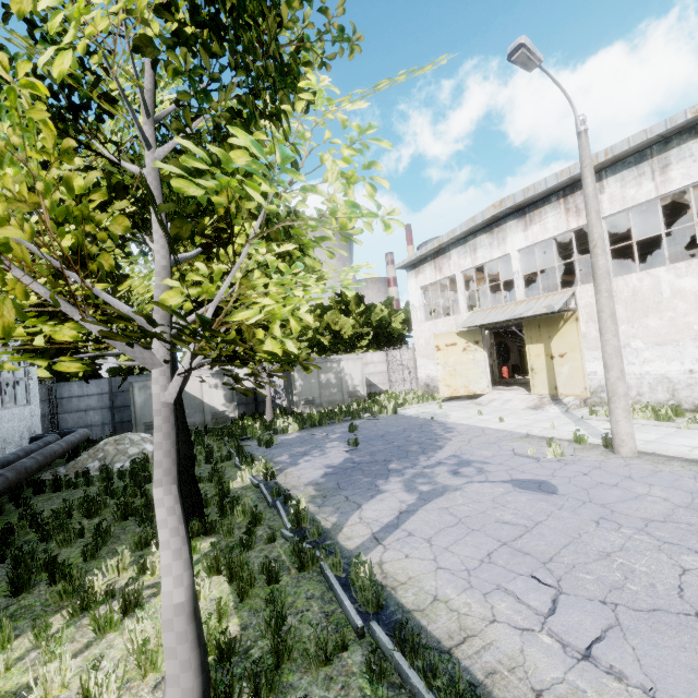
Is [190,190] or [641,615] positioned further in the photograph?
[641,615]

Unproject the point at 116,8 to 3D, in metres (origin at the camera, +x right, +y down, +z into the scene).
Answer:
(-1.72, -2.51, 2.57)

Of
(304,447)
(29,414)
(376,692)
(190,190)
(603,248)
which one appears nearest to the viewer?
(190,190)

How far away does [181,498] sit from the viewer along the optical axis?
131 inches

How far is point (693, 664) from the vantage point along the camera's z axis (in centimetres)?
324

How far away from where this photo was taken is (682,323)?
41.4ft

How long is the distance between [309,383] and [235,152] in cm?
2115

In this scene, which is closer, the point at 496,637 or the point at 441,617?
the point at 496,637

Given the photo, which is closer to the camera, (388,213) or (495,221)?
(388,213)

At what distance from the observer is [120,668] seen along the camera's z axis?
3.91m

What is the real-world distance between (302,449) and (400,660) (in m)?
10.1

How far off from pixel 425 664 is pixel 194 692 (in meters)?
2.08

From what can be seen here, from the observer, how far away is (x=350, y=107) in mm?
2768

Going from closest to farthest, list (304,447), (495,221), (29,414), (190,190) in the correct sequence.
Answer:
(190,190), (304,447), (29,414), (495,221)

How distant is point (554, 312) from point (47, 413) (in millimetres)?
26647

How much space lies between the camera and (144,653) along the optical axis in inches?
146

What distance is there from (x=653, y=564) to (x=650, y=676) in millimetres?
2026

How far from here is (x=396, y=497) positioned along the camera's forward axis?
7.81 m

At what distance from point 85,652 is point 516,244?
810 inches

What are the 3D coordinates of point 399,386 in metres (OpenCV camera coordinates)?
(4.51, 3.35, 31.05)

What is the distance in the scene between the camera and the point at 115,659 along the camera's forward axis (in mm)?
4047

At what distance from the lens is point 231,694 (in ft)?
10.7

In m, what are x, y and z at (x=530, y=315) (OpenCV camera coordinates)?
(8.59, -1.57, 16.52)
